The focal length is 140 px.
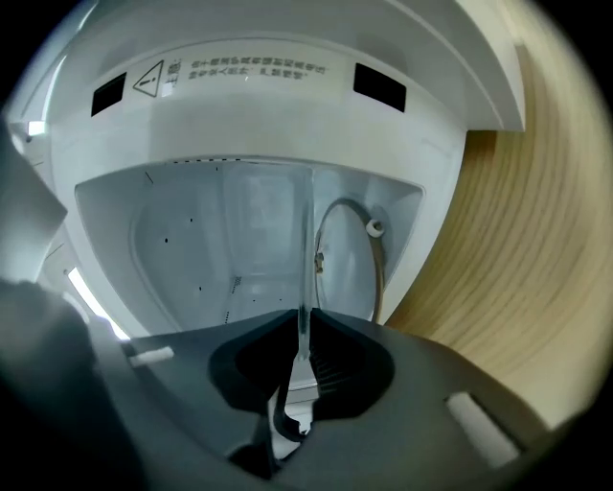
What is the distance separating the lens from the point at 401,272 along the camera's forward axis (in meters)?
0.08

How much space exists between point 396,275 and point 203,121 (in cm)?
11.4

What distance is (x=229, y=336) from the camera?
6.0cm

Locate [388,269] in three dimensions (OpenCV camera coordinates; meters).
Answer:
(0.050, 0.018, 0.082)

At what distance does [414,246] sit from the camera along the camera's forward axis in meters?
0.07

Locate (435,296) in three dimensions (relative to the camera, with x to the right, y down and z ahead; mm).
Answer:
(100, 44, 87)

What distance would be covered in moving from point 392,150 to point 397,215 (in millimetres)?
41

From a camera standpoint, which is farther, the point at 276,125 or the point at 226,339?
the point at 226,339

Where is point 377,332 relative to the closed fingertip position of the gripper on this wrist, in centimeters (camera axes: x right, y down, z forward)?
(4.6, -0.2, -3.9)

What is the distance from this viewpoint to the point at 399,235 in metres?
0.07

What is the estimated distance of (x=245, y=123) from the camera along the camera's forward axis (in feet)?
0.11

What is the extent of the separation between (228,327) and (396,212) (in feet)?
0.38

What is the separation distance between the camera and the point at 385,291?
8.5 centimetres

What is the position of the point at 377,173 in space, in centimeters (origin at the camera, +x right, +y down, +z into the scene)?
(2.6, -2.5, 4.8)

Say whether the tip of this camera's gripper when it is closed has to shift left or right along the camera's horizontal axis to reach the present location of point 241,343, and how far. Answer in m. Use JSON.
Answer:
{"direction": "left", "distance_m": 0.023}

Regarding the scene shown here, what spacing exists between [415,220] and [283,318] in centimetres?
9.5

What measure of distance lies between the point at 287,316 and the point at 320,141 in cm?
9.7

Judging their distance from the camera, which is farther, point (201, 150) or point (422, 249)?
point (422, 249)

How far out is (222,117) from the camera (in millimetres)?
31

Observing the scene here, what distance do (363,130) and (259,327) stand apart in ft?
0.33

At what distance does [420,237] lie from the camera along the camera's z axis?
0.07 meters

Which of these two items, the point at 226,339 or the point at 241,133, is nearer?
the point at 241,133

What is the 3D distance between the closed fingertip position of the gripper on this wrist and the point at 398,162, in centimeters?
11.1

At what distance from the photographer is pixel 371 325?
0.07 metres
